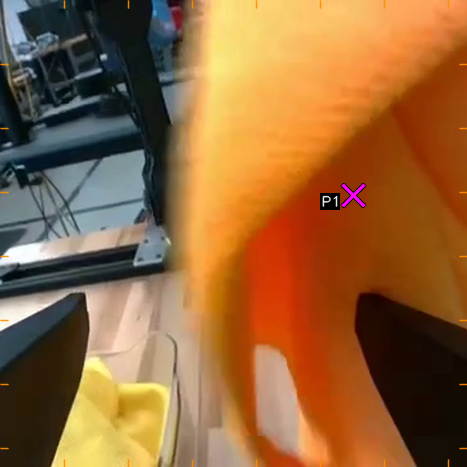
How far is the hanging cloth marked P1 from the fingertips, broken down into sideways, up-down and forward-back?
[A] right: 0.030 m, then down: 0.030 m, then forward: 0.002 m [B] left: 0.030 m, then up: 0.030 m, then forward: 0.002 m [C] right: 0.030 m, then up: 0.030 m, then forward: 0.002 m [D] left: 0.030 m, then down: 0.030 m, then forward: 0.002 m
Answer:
[C]
